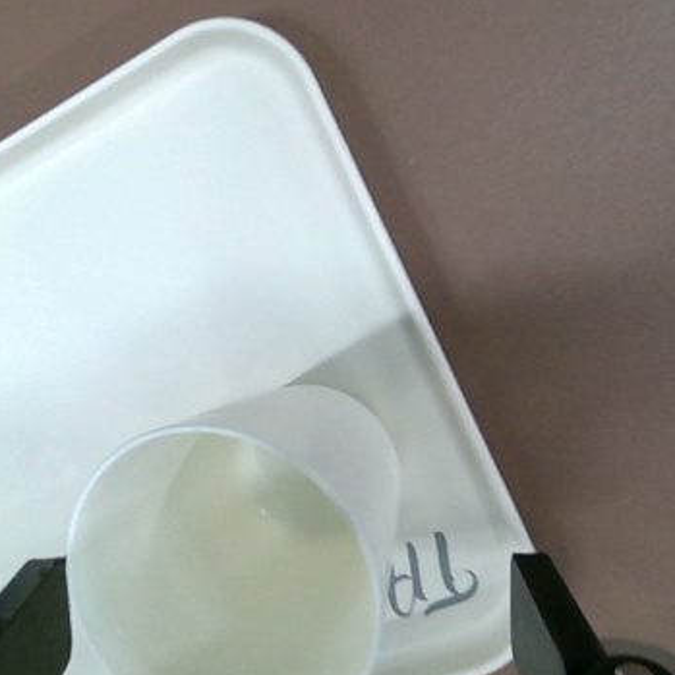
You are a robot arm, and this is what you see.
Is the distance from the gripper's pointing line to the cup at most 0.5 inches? no
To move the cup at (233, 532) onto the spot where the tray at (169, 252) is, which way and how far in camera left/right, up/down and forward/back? left: 0.9 inches / up: 3.5 inches / forward: 0.7 inches
